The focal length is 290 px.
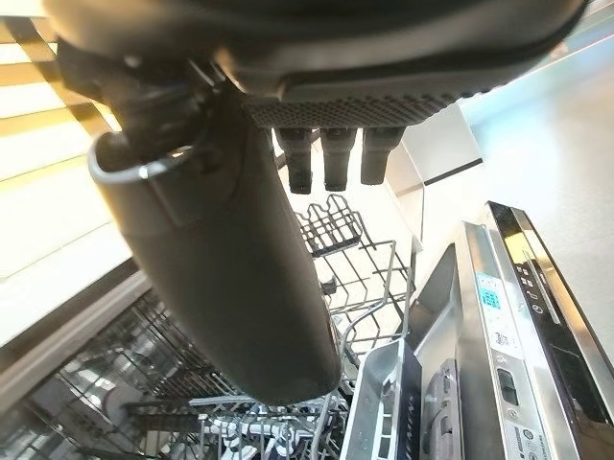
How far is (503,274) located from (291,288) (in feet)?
1.010

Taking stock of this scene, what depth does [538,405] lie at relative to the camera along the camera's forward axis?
0.610ft

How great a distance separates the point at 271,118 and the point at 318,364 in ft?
0.246

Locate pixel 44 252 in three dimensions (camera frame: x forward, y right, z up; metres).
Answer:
(0.819, -0.722, -0.036)

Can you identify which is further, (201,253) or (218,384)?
(218,384)

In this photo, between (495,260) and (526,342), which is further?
(495,260)

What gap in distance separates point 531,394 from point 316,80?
0.797ft

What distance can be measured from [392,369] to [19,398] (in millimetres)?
375

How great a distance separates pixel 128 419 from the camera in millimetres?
429

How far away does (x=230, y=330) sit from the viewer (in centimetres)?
7.0

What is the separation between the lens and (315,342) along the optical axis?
0.081m

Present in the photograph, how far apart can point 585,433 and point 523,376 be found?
0.147ft

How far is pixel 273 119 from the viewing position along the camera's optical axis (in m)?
0.091

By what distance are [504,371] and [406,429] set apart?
0.102 m

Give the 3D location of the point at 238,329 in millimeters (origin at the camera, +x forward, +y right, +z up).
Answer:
(70, -16, -21)

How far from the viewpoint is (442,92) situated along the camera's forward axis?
6.4 cm

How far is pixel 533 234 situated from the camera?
13.70 inches

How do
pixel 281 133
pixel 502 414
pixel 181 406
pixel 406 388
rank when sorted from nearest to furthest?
pixel 281 133 < pixel 502 414 < pixel 406 388 < pixel 181 406

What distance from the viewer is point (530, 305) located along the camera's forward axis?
0.254m

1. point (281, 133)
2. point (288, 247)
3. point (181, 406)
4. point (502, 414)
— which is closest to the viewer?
point (288, 247)

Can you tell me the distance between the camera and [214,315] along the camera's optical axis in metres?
0.067

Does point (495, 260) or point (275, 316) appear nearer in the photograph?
point (275, 316)

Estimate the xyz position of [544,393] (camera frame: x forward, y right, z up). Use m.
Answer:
(0.191, 0.158, -0.101)
